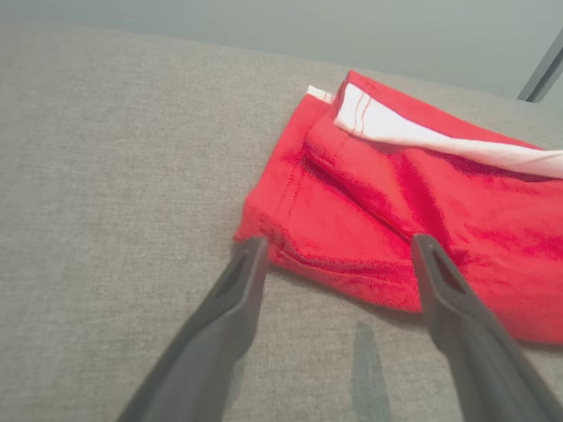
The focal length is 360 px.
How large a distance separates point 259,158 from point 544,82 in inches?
27.89

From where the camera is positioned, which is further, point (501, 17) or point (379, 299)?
point (501, 17)

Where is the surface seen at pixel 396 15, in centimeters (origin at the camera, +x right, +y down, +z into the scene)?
(17.5, -30.3, 53.0)

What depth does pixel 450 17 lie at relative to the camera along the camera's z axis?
530 mm

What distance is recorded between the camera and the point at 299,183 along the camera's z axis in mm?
175

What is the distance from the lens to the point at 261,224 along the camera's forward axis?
140 millimetres

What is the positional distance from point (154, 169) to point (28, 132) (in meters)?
0.06

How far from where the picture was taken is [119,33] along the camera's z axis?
277 mm

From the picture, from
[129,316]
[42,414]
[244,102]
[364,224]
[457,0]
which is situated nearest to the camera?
[42,414]

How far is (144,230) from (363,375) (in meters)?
0.10

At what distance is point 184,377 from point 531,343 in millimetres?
142

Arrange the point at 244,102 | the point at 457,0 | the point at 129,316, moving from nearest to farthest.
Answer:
the point at 129,316, the point at 244,102, the point at 457,0

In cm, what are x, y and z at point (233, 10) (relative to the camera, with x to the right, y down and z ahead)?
(-6.9, -28.5, 52.2)

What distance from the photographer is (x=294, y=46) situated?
1.847 ft

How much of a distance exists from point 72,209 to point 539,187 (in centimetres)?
22.6

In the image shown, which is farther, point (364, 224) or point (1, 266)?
point (364, 224)

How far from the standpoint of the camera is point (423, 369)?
0.420 ft

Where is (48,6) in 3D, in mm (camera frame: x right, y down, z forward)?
(-306, -269, 511)

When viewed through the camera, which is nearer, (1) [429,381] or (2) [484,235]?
(1) [429,381]

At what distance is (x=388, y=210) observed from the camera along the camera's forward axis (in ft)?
0.54

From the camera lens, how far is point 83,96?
0.21 m

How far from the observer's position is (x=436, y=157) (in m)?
0.19

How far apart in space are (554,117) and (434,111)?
19.4cm
